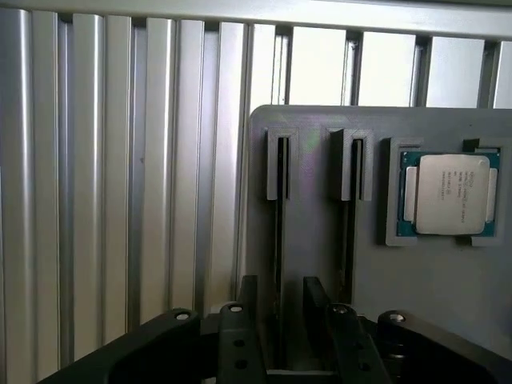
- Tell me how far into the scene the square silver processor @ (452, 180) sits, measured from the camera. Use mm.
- 162 millimetres.
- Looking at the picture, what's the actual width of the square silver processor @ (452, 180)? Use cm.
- 3.8 centimetres.
